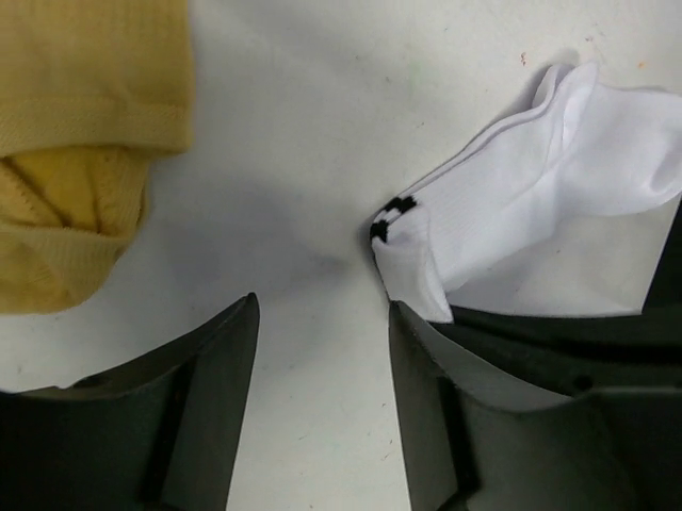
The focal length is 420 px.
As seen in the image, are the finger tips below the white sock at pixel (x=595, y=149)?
yes
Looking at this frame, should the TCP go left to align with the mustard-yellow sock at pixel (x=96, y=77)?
yes
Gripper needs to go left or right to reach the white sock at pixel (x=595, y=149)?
right
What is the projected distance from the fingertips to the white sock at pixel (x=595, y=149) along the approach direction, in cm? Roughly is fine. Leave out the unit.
13
